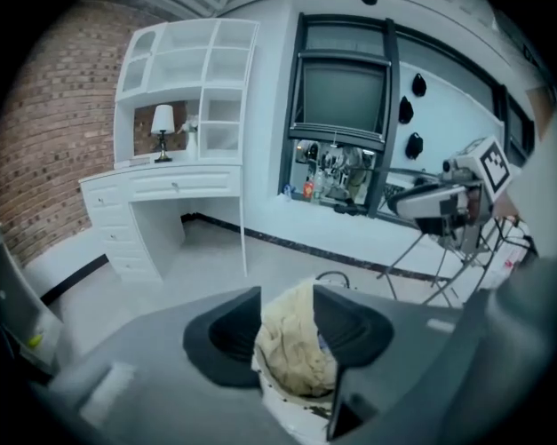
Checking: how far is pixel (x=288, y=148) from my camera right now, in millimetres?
1168
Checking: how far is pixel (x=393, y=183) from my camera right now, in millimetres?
964
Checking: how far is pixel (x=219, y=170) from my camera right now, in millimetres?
533
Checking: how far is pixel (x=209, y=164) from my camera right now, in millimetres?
507
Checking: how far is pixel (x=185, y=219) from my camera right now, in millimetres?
1463
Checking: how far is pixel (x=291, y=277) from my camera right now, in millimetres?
922
